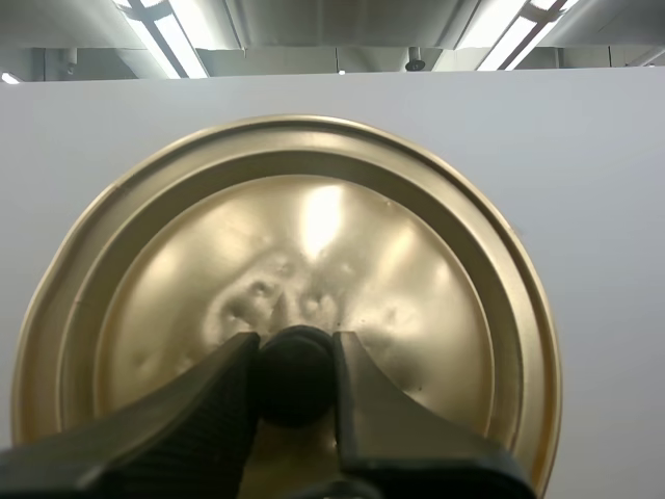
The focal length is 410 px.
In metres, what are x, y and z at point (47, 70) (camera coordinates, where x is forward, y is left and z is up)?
(2.867, 2.099, 1.279)

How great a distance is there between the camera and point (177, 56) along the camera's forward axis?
2.75 m

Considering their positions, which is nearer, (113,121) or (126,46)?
(113,121)

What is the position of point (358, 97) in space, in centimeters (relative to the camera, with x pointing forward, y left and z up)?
(44.1, -2.1, 16.5)

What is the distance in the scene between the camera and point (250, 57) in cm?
295.9

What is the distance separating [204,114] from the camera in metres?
0.43

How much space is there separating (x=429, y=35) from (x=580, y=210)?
269.6 centimetres

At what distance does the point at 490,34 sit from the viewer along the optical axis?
2630 mm

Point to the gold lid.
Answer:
[312, 251]

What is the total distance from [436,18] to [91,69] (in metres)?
2.43

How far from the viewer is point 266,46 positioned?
3012 millimetres

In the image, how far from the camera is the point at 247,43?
3.00m

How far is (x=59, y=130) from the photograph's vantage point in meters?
0.42

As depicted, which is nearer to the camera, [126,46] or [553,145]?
[553,145]

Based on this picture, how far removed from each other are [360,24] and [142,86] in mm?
2613

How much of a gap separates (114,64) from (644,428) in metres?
3.49

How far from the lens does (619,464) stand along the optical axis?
1.287ft
